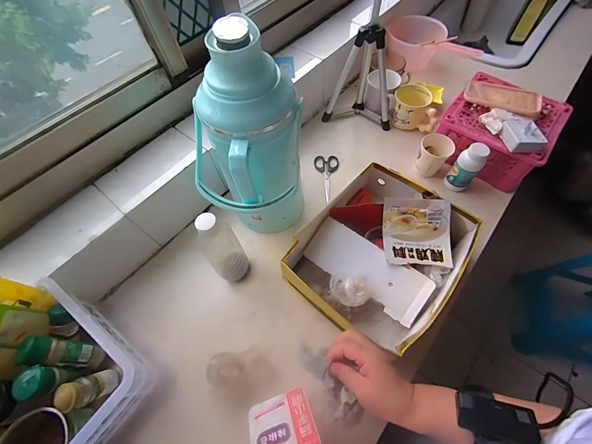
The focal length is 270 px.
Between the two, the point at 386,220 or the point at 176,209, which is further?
the point at 176,209

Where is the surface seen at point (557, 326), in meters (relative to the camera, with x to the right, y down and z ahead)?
(1.157, 0.462, 1.185)

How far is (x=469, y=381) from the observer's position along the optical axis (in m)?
1.071

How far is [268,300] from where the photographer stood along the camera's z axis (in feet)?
1.785

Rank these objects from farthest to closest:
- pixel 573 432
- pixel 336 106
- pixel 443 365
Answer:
pixel 443 365 → pixel 336 106 → pixel 573 432

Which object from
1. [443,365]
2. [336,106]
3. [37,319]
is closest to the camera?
[37,319]

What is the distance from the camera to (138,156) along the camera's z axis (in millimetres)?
569

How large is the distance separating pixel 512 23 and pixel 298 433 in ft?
5.341

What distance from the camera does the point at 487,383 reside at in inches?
41.35

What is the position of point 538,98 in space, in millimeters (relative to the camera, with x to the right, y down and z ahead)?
(542, -275, 598)

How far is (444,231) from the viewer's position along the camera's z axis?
50.4 cm

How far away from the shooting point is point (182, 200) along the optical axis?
2.119 feet

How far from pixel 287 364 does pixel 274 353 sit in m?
0.030

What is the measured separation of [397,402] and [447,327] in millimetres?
1001

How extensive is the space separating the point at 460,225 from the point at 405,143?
0.303 meters

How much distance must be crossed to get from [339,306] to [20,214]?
59.5 centimetres

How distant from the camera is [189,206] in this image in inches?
25.97

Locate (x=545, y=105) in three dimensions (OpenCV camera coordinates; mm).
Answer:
(580, -272, 624)

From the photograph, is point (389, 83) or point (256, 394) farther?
point (389, 83)

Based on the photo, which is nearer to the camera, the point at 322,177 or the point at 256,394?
the point at 256,394

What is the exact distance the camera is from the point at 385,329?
1.632 feet

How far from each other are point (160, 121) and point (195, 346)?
0.478 m

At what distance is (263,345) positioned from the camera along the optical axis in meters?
0.497
